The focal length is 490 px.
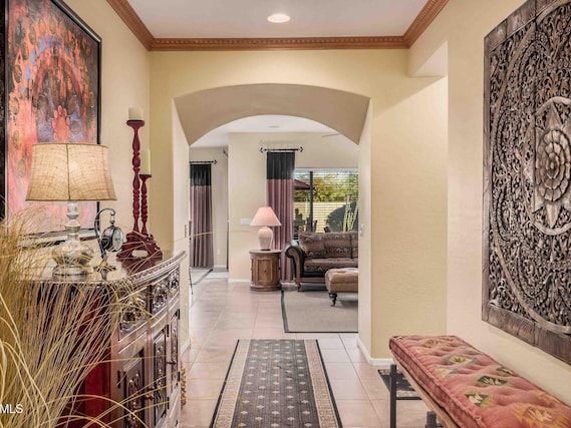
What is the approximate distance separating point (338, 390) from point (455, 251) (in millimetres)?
1406

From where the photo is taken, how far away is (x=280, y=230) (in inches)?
357

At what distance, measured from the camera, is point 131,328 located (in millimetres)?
1885

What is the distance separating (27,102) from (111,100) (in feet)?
3.93

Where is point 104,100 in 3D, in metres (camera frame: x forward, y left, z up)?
(3.05, 1.13, 0.71)

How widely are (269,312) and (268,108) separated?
286 cm

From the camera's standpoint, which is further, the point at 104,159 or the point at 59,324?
the point at 104,159

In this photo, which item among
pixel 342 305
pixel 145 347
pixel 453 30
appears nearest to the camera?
pixel 145 347

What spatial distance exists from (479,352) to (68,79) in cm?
251

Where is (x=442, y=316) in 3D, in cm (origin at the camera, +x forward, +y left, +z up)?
(426, -135, -88)

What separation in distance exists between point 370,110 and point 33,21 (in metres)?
2.83

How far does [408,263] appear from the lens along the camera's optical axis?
4.25 metres

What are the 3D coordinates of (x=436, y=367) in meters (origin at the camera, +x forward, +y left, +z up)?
(2.29, -0.70, -0.71)

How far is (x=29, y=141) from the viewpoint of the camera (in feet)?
6.67

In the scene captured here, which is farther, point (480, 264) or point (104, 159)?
point (480, 264)

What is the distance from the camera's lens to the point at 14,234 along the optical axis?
114cm

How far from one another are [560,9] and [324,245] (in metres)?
6.74

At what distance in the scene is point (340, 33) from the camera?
13.4 ft

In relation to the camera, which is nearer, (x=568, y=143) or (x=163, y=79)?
(x=568, y=143)

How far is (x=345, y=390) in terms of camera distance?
3657 millimetres

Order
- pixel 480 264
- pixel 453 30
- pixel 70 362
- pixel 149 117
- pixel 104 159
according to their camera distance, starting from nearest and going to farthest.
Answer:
pixel 70 362 < pixel 104 159 < pixel 480 264 < pixel 453 30 < pixel 149 117

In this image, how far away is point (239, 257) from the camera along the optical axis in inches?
358

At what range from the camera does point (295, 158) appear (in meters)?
9.20
